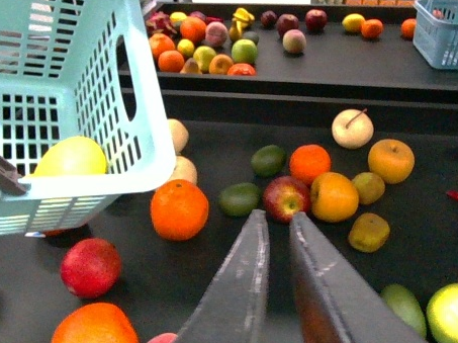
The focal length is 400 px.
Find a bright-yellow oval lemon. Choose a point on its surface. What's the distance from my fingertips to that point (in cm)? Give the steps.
Where the fingertips would meet: at (273, 226), depth ≈ 10.0 cm
Bright-yellow oval lemon: at (70, 157), depth ≈ 42.1 cm
Forward = object depth - fingertip depth = 42.1 - 10.0 = 32.1 cm
Right of the fingertips ≈ -18.8 cm
Down from the fingertips ≈ 0.0 cm
Total distance = √(forward² + right² + down²) = √(32.1² + (-18.8)² + 0.0²) = 37.2 cm
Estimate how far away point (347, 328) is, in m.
0.063
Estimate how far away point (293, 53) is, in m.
1.523
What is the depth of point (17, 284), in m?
0.597
